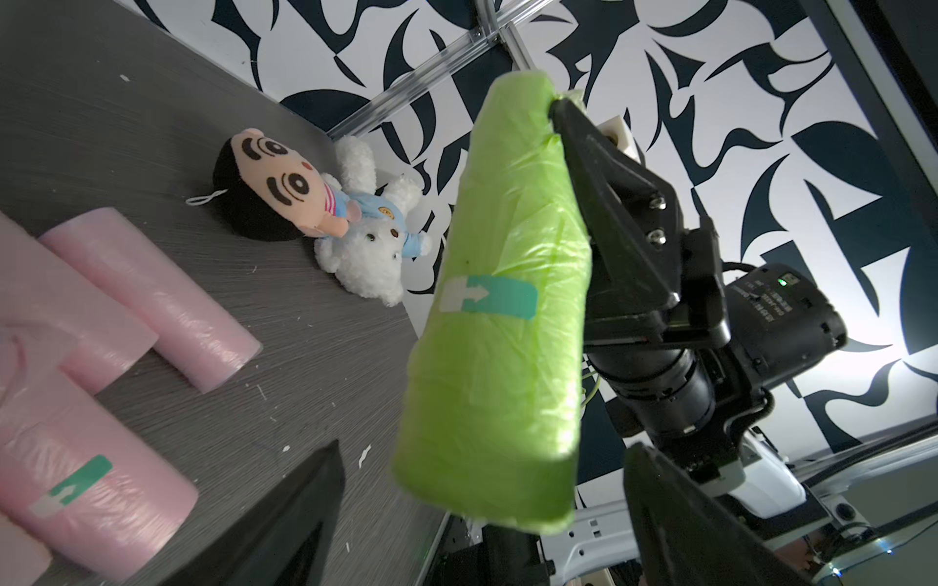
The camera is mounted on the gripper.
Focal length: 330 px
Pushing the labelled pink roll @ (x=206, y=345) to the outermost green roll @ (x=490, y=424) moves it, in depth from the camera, closer
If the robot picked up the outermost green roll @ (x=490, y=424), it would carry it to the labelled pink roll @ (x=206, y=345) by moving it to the left in the frame.
